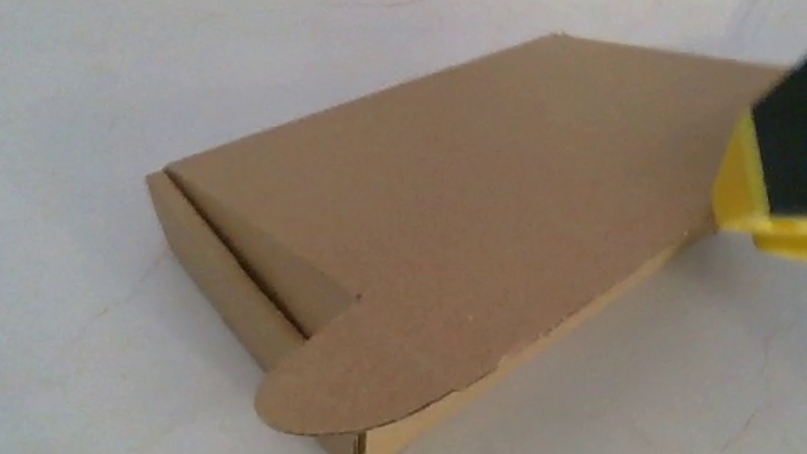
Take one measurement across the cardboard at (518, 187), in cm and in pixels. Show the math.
Actual size ≈ 29.4 cm
Edge pixels: (237, 335), (750, 66)
Size in the image = √((750 - 237)² + (335 - 66)²) = 579 px
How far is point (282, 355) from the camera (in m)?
0.259
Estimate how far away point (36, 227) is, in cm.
33.1
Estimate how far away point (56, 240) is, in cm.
32.7
